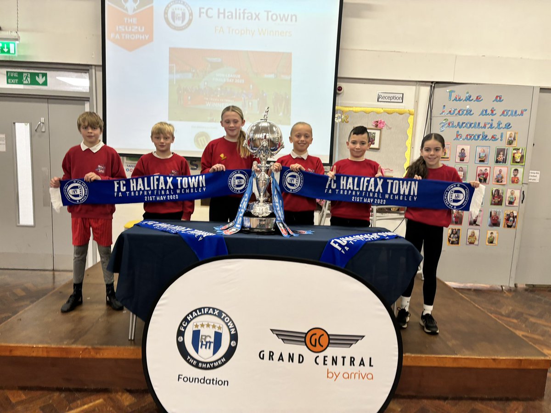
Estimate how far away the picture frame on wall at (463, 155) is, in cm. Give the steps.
Edges: (462, 145), (462, 162)
True size ≈ 20.2 cm
Size in pixels = 162 − 145 = 17 px
Focal length ≈ 320 px
Distance = focal length × true size / size in pixels = 320 × 20.2 / 17 = 380.2 cm
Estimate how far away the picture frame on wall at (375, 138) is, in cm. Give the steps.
Edges: (374, 128), (372, 149)
True size ≈ 24.5 cm
Size in pixels = √((374 − 372)² + (149 − 128)²) = 21 px
Distance = focal length × true size / size in pixels = 320 × 24.5 / 21 = 373.3 cm
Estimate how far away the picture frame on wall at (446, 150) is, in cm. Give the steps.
Edges: (447, 142), (445, 161)
True size ≈ 21.1 cm
Size in pixels = √((447 − 445)² + (161 − 142)²) = 19 px
Distance = focal length × true size / size in pixels = 320 × 21.1 / 19 = 355.4 cm
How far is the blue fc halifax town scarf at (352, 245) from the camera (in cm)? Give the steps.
Edges: (319, 260), (398, 236)
True size ≈ 38.5 cm
Size in pixels = √((398 − 319)² + (260 − 236)²) = 83 px
Distance = focal length × true size / size in pixels = 320 × 38.5 / 83 = 148.4 cm
